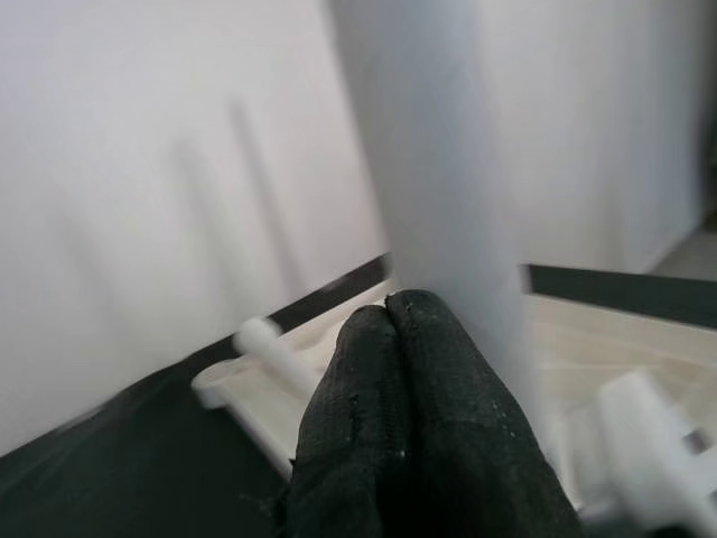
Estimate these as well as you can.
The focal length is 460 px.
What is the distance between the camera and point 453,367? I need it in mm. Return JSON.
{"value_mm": 66}
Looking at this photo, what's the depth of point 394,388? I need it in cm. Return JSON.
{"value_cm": 6.5}
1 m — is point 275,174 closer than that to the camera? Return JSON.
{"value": true}
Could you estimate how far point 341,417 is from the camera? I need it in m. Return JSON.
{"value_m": 0.061}
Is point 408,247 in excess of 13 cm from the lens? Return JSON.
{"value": false}
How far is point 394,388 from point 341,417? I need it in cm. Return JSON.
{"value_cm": 0.9}
